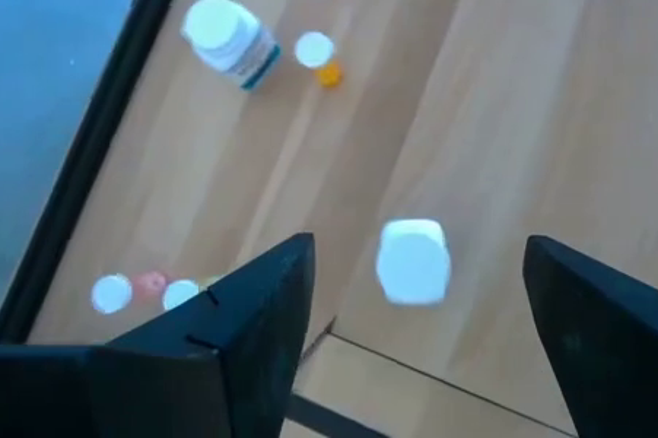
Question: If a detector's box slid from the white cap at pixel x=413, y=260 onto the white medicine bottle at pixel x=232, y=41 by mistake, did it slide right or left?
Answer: left

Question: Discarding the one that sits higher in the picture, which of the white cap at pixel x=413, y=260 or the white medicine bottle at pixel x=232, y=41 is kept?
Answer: the white cap

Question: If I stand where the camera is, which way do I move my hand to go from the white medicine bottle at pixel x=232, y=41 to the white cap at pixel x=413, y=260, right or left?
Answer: right

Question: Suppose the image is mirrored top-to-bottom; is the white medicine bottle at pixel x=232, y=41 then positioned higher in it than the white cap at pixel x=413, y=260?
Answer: no

